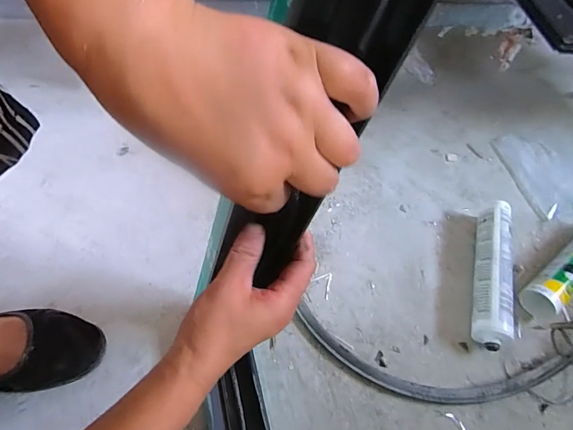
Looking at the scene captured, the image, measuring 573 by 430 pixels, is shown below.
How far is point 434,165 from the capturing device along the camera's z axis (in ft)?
2.370

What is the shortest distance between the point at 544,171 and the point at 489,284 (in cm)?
32.1

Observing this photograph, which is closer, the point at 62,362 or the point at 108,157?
the point at 62,362

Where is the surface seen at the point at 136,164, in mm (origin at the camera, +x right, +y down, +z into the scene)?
(-253, -85, 668)

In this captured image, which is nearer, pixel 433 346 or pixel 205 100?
pixel 205 100

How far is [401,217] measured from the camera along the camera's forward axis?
25.50 inches

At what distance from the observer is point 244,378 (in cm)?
44.1

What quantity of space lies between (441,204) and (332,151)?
53.4 centimetres

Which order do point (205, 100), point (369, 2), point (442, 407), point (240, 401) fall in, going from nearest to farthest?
point (205, 100) < point (369, 2) < point (240, 401) < point (442, 407)

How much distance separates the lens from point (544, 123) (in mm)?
813

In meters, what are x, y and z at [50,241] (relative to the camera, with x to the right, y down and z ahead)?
(-0.343, 0.039, 0.576)

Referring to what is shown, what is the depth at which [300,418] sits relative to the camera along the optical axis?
473mm

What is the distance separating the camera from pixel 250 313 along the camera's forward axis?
0.943 ft

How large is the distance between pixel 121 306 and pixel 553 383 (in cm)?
57.3

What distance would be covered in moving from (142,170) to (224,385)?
38.4 centimetres

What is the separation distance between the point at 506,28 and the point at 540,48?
0.370 m

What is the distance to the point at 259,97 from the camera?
0.167 meters

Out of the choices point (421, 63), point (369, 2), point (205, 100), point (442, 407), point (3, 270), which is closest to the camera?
point (205, 100)

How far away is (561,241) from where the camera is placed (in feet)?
2.112

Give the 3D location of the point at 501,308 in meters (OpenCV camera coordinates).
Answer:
(0.280, 0.122, 0.517)

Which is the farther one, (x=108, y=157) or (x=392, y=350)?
(x=108, y=157)

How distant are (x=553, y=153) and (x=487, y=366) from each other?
1.470 ft

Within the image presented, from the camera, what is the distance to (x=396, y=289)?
0.572 m
